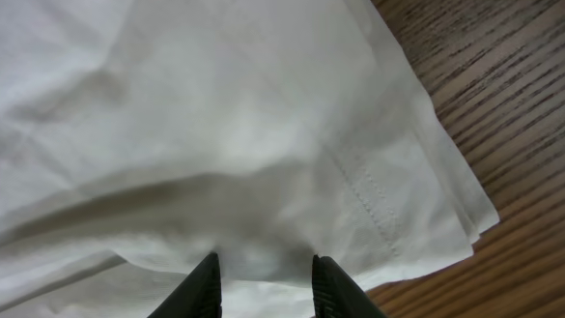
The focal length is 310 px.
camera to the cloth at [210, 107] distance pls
9.3 cm

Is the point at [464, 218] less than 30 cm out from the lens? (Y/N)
Y

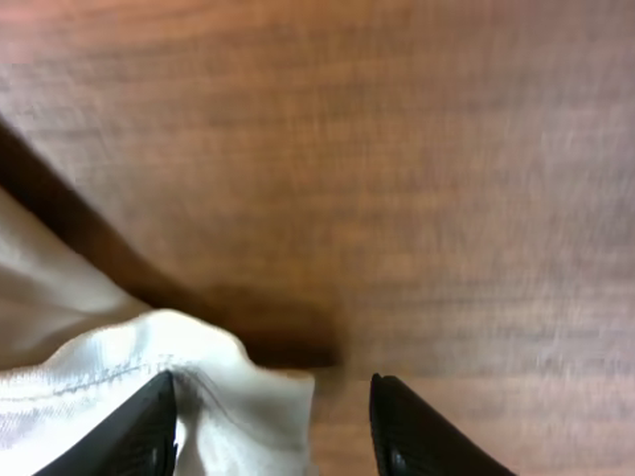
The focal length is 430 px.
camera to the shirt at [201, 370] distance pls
10.2 cm

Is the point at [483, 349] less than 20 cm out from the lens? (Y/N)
Y

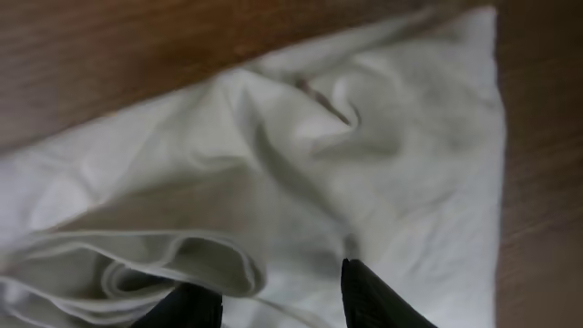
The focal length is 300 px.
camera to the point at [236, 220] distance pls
11.7 cm

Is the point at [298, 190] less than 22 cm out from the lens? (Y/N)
Y

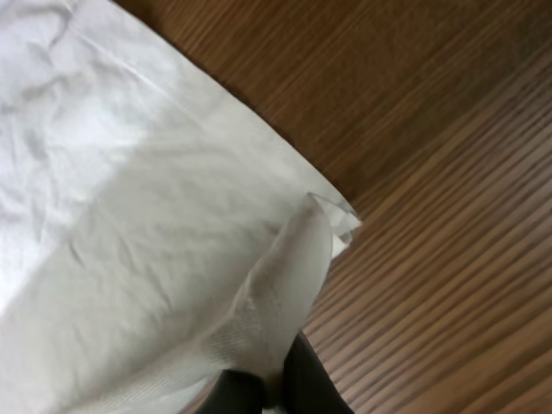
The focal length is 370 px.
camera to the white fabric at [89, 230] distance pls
24.6 cm

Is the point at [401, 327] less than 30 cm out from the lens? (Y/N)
Y

